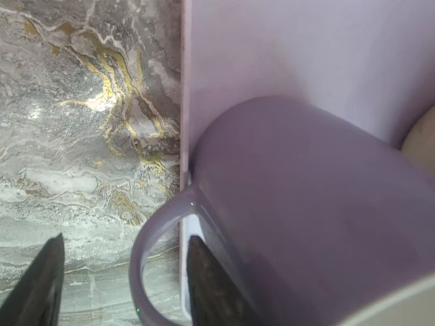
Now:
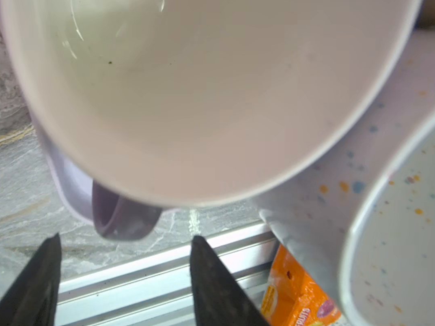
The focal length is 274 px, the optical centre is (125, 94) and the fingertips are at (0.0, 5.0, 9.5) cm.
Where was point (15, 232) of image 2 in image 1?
[130, 311]
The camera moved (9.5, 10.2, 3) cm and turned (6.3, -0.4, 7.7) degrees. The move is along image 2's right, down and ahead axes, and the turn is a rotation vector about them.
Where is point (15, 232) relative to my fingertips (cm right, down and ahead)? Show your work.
Same point in image 1: (130, 311)
Lens distortion: small
Without the rotation = (130, 311) rotated by (-6.3, 0.4, -7.7) degrees = (167, 362)
Shift in x = 167 - 15 = 152 px
Pixels from centre = 167 - 125 = 42 px
Depth = (focal length * move right - pixels from centre * move ahead) / shift = (274 * 9.5 - 42 * 3) / 152 = (2603 - 126) / 152 = 2477 / 152 = 16.3 cm
Right of the camera ≈ -6.5 cm
Down from the camera ≈ 7.6 cm
From the fingertips = (right, down, depth) - fingertips = (-6.5, 7.6, 16.3) - (0.0, 5.0, 9.5) = (-6.5, 2.6, 6.8) cm
Would closing now pinch that exact spot? no
